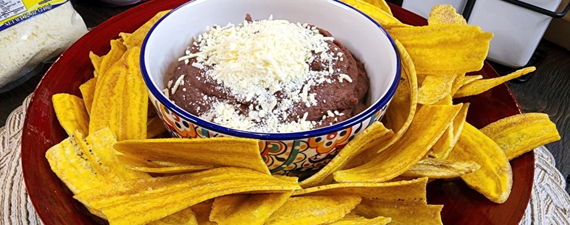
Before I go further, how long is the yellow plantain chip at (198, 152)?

Along its longest axis, the yellow plantain chip at (198, 152) measures 92 mm.

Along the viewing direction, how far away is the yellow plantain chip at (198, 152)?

The z-distance from the camera to the yellow plantain chip at (198, 152) is 430 mm.

